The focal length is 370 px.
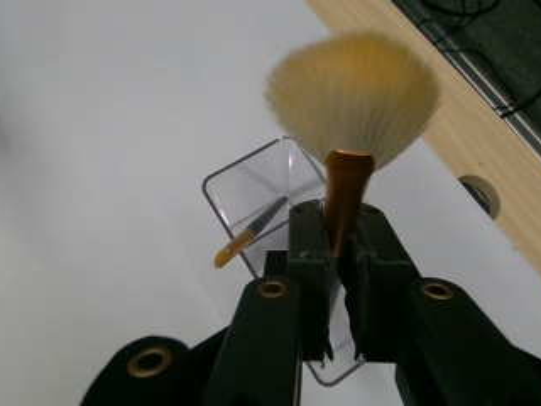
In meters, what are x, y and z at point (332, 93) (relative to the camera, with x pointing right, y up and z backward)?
(0.013, 0.023, -0.076)

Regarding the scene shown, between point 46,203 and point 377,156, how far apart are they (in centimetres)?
31.4

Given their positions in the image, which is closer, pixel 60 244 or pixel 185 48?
pixel 60 244

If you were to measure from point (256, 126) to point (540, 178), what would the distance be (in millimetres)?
283

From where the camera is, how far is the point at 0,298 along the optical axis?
291mm

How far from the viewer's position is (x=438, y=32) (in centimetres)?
130.5

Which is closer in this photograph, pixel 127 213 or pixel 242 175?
pixel 242 175

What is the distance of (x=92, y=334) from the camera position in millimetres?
281

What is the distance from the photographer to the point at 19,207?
31.4 centimetres

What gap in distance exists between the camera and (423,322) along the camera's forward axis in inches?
2.37

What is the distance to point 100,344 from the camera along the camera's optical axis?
279 millimetres

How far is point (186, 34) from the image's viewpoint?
36.5 centimetres

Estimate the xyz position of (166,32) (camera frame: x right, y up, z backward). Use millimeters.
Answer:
(-101, 167, -366)

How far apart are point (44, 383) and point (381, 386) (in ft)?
0.79

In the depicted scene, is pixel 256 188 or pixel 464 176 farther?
pixel 464 176

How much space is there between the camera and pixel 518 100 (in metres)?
1.21

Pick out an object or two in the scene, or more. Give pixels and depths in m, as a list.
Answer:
- organizer (245,178): 0.211 m

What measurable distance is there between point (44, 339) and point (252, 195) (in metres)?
0.20
